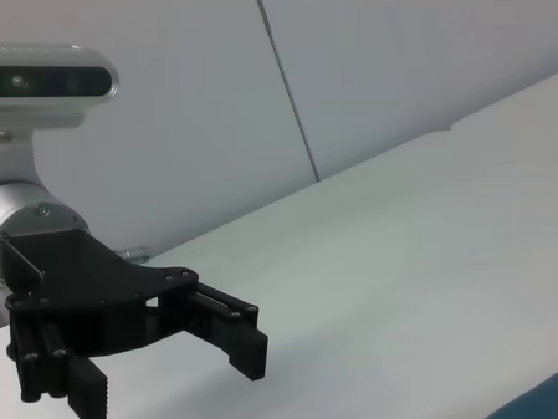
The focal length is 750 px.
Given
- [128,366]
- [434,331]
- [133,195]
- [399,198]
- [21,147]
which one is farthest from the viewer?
[133,195]

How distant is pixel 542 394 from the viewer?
42.5cm

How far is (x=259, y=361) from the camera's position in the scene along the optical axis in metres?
0.358

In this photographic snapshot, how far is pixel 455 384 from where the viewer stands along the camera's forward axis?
46.1cm

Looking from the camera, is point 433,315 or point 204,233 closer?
point 433,315

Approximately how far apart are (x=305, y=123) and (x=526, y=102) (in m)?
0.260

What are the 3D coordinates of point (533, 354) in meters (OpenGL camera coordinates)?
(0.153, -0.088, -0.464)

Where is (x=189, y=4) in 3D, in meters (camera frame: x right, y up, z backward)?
(-0.099, 0.226, -0.836)

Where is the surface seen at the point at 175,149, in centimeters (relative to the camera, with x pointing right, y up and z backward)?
(-12.1, 7.0, -88.2)

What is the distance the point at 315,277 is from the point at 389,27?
1.248 feet

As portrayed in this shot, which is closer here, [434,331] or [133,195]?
[434,331]

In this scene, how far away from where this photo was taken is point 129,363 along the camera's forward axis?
63.8 cm

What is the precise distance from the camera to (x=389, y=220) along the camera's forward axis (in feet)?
2.411

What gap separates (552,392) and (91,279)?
25.9 centimetres

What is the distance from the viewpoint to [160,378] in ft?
1.954

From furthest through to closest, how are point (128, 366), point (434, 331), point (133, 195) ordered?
point (133, 195), point (128, 366), point (434, 331)

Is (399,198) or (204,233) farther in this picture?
(204,233)

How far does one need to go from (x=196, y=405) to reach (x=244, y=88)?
0.447 m

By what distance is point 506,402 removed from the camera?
432 mm

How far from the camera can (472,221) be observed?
67.0cm

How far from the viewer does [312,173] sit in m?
0.945

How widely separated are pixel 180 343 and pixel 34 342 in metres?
0.313

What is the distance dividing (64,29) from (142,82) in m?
0.100
